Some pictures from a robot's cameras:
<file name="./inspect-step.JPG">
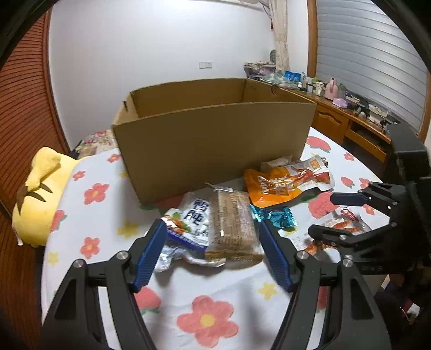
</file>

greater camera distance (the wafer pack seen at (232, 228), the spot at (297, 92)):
spot at (297, 92)
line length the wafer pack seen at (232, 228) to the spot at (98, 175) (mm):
279
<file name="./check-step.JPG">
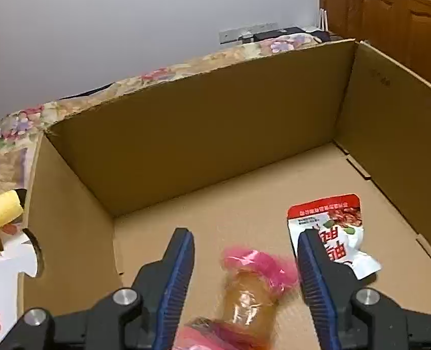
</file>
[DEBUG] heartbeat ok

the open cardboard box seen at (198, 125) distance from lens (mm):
274
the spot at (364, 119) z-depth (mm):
282
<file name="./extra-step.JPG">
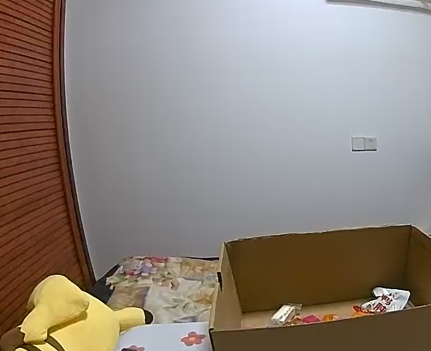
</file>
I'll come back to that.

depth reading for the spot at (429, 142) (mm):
2018
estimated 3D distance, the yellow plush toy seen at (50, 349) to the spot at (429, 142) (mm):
2342
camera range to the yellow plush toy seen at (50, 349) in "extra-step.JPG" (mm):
567
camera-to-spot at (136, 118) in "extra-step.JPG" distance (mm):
2189
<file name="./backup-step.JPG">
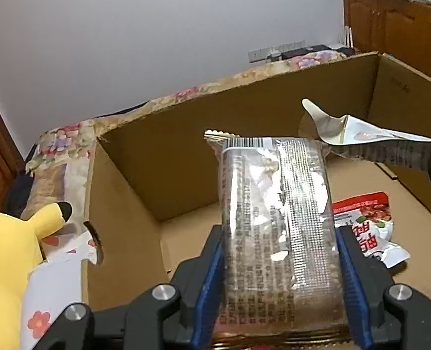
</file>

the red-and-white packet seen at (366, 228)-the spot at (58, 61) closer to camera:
red-and-white packet seen at (366, 228)
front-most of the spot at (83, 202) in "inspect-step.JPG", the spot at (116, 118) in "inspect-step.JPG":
spot at (116, 118) in "inspect-step.JPG"
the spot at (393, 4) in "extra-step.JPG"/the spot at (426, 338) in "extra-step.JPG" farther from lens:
spot at (393, 4) in "extra-step.JPG"
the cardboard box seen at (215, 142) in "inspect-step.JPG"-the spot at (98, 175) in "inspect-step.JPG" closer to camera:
cardboard box seen at (215, 142) in "inspect-step.JPG"
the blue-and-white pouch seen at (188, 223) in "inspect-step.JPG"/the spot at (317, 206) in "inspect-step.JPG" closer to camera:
blue-and-white pouch seen at (188, 223) in "inspect-step.JPG"
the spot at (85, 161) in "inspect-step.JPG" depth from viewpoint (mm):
311
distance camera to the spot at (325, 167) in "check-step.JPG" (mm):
316
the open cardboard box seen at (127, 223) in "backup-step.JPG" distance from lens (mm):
250
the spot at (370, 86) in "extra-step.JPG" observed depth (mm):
2020
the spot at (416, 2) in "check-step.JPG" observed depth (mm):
1080
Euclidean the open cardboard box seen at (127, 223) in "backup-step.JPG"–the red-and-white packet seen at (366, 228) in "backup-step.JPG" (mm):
210
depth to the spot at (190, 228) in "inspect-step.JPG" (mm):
170
